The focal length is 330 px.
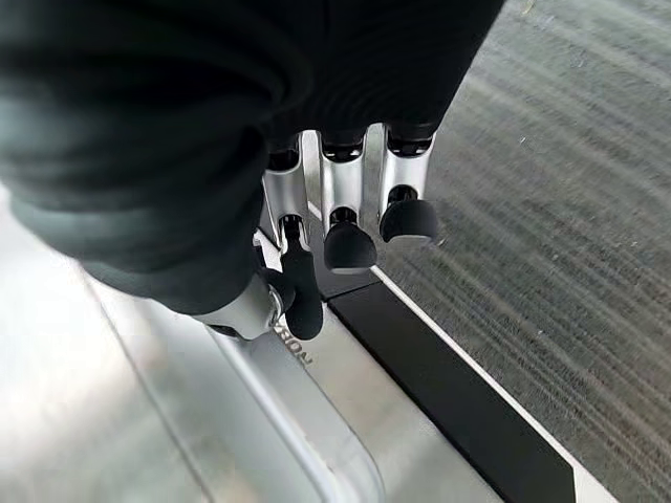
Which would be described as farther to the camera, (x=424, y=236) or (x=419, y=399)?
(x=419, y=399)

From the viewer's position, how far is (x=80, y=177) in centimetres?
4.7

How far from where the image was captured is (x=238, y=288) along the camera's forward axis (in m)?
0.09

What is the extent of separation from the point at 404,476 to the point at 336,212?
0.429 ft

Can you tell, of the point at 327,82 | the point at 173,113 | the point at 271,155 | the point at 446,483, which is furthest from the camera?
the point at 446,483

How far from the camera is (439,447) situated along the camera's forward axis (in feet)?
0.56

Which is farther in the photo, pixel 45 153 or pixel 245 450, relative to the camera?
pixel 245 450

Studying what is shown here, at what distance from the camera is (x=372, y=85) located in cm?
7.4

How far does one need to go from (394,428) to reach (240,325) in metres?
0.11

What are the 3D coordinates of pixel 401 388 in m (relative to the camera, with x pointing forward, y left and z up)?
(0.183, -0.045, -0.067)

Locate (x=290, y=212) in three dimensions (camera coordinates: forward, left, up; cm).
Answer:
(15.0, 1.3, 2.5)

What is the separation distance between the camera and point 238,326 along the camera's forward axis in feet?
0.34

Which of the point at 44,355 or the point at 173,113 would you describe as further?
the point at 44,355

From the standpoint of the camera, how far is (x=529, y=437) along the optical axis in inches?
7.86

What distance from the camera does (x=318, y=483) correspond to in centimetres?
15.0

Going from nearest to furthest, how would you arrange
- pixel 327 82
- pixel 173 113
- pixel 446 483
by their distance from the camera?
pixel 173 113
pixel 327 82
pixel 446 483

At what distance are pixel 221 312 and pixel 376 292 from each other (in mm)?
154

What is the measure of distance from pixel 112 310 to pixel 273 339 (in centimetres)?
8.9

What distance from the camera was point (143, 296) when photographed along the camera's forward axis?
0.246 feet

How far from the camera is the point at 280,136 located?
85 mm

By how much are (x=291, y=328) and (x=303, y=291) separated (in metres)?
0.02

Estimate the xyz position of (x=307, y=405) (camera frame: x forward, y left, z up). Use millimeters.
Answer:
(157, 6, -65)
